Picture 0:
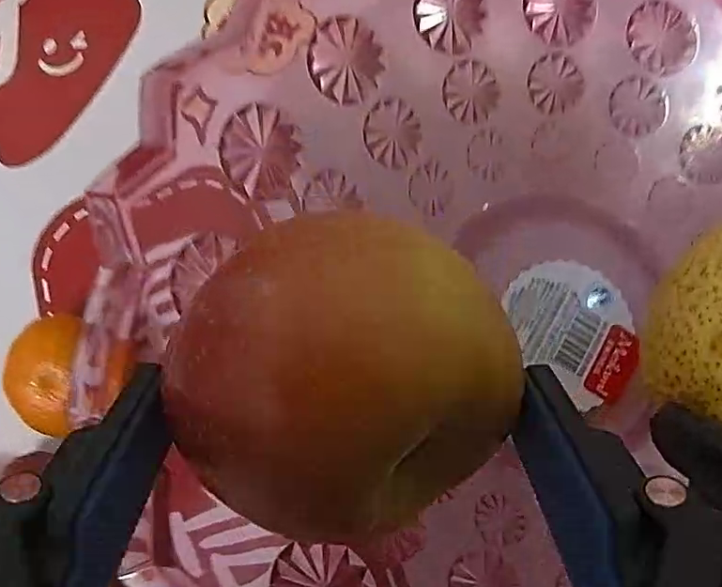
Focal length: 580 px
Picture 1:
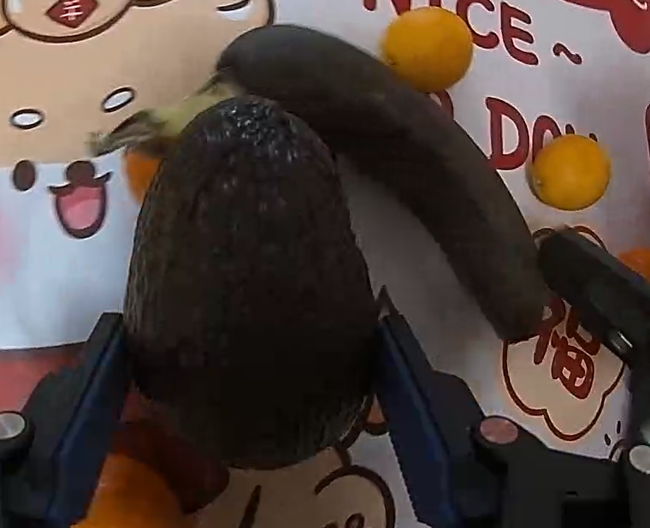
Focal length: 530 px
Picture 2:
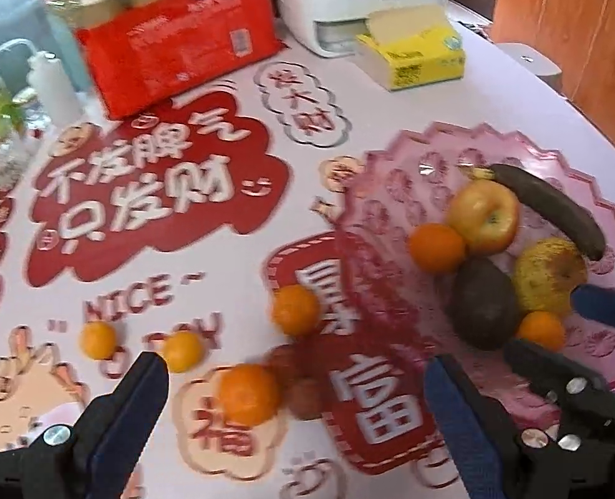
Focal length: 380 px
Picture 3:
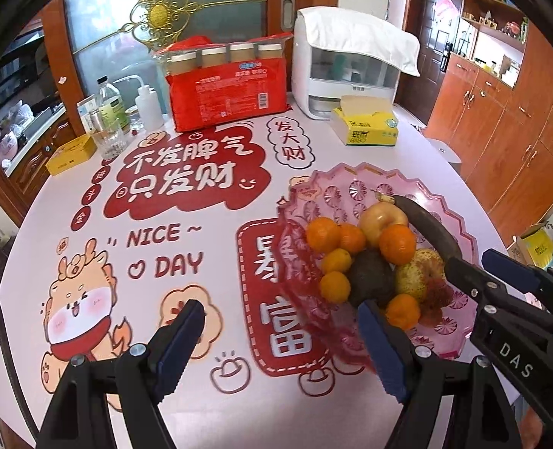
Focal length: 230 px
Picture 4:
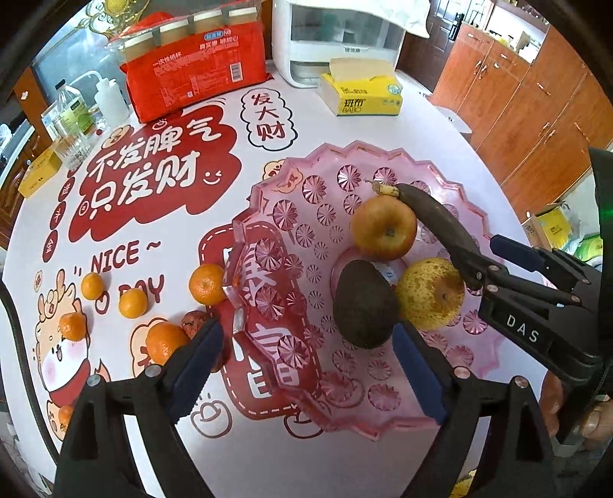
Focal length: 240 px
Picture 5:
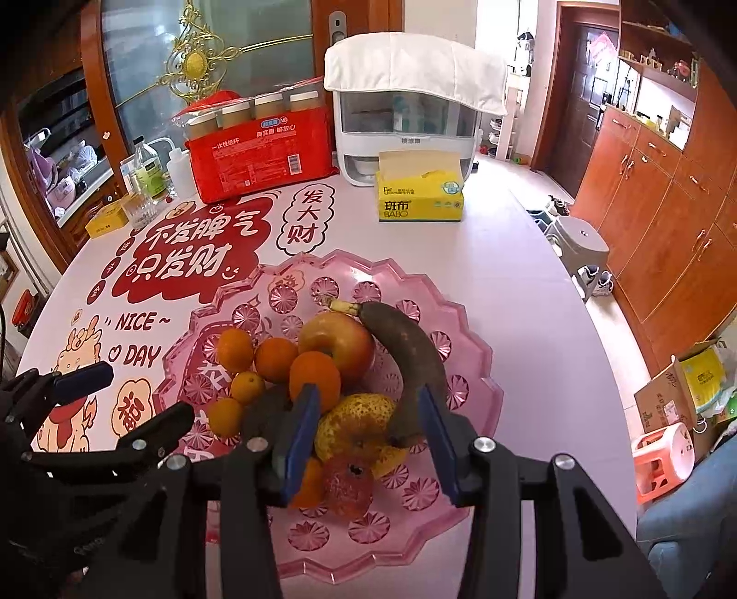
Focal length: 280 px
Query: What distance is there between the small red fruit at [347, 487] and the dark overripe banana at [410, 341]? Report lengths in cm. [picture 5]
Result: Around 11.8 cm
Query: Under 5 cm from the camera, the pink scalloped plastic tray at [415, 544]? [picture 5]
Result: No
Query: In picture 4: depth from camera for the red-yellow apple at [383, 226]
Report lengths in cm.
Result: Around 19.9 cm
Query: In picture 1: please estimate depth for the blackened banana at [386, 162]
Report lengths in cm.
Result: Around 15.8 cm
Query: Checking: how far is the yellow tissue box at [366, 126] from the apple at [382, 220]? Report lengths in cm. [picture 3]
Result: Around 27.1 cm
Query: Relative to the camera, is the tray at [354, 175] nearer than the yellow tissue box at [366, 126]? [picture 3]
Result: Yes
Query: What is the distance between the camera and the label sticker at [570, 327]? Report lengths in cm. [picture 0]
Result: Around 18.8 cm
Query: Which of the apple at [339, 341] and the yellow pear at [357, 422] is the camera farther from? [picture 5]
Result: The apple
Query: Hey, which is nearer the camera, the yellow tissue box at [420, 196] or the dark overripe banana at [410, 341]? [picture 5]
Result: The dark overripe banana
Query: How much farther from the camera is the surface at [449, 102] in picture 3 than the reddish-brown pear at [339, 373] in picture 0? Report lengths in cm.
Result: 129.8 cm
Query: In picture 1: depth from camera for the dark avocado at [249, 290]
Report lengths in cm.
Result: Around 9.2 cm
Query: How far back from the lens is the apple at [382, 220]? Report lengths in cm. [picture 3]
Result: Around 25.6 cm
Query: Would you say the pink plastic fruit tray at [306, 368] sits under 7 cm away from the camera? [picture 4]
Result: No
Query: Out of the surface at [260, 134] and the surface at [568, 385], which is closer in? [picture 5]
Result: The surface at [568, 385]
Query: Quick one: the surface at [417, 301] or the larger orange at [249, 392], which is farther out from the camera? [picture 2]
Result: The surface at [417, 301]
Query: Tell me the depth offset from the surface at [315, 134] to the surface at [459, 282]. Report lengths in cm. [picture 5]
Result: Around -10.4 cm
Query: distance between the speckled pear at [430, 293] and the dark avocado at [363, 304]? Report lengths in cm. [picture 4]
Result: Around 5.8 cm
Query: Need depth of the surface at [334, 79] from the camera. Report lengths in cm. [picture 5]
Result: Around 29.7 cm
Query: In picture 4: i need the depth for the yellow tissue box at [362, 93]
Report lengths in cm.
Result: Around 31.3 cm
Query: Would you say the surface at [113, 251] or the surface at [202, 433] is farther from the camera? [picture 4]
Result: The surface at [113, 251]
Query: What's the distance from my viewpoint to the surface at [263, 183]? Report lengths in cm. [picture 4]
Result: Around 19.4 cm
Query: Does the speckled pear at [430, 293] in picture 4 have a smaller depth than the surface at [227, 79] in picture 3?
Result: Yes
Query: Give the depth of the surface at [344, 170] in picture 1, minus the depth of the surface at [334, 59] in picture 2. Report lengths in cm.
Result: -35.2 cm
